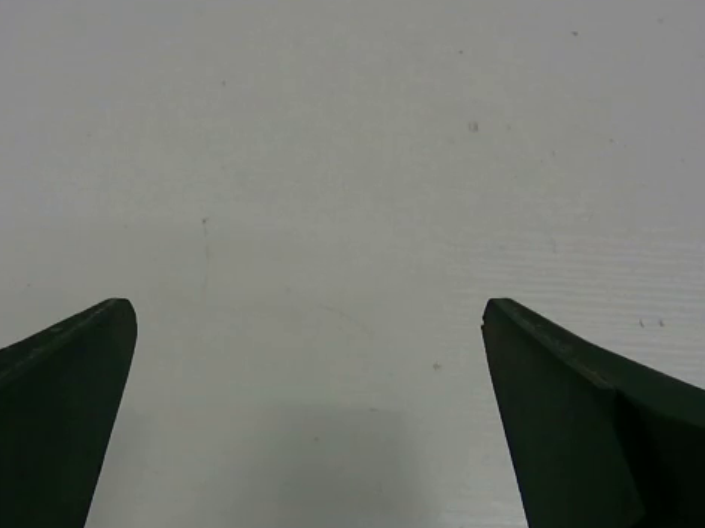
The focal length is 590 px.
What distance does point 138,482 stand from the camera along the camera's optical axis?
204 millimetres

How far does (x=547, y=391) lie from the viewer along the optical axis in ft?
0.36

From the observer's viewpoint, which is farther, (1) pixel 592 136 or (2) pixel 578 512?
(1) pixel 592 136

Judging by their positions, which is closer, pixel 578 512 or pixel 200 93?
pixel 578 512

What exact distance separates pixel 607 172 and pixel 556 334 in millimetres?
191

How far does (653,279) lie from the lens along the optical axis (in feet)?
0.81

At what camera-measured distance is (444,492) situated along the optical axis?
20.3 cm

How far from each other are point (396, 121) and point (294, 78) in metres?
0.06

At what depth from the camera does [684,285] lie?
0.804ft

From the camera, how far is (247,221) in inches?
10.41

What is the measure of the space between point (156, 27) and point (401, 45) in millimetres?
148

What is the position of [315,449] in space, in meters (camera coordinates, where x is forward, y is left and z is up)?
(0.210, 0.014, -0.066)

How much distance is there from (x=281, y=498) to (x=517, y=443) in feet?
0.34

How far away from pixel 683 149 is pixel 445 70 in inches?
4.91

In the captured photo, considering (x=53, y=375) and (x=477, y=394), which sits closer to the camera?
(x=53, y=375)

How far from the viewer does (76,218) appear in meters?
0.27

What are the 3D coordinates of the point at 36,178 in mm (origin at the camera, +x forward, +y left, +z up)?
(279, 157, 43)

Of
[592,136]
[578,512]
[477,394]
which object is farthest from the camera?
[592,136]

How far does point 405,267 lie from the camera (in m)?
0.25

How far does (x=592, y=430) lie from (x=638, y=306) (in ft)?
0.55

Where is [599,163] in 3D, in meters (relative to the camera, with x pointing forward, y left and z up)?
(0.282, -0.117, 0.048)

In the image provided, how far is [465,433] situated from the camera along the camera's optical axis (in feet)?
0.70

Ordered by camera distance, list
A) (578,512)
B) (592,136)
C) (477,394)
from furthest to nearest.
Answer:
(592,136) → (477,394) → (578,512)
